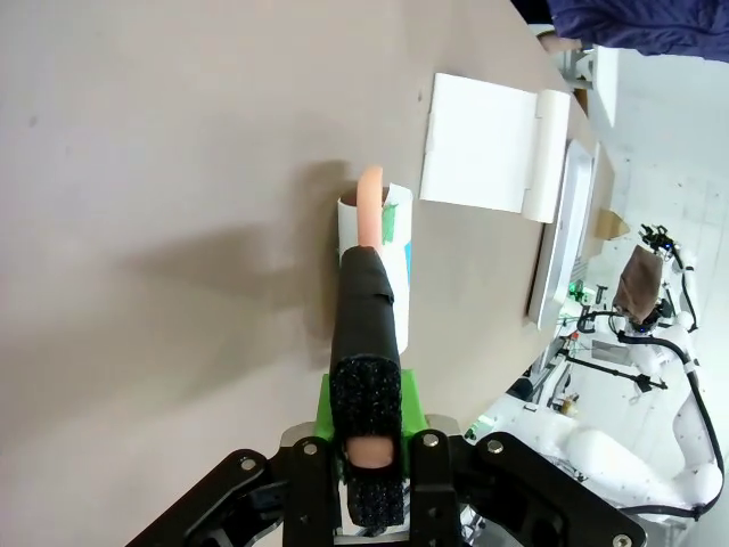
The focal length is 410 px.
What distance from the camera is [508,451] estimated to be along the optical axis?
10.0 centimetres

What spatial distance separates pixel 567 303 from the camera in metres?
1.95

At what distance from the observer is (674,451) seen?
310.5 centimetres

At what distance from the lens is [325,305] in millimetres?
263

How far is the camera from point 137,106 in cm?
13.5

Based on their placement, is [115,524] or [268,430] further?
[268,430]

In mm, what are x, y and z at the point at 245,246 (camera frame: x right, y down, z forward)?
(-64, -24, 201)

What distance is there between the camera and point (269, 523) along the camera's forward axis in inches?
3.96

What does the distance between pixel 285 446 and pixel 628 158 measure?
12.809 feet

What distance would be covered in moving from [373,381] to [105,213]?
0.12 meters

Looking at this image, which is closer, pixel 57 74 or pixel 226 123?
pixel 57 74

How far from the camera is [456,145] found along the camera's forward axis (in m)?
0.30

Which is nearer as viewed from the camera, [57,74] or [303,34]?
[57,74]

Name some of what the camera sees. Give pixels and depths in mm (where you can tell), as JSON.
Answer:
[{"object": "roll", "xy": [387, 244]}, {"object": "table", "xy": [149, 170], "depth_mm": 148}]

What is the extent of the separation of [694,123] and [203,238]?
3967 mm

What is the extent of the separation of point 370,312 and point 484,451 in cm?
5.8

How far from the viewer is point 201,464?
211 millimetres

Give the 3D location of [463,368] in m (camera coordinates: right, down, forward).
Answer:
(0.116, 0.095, 0.513)
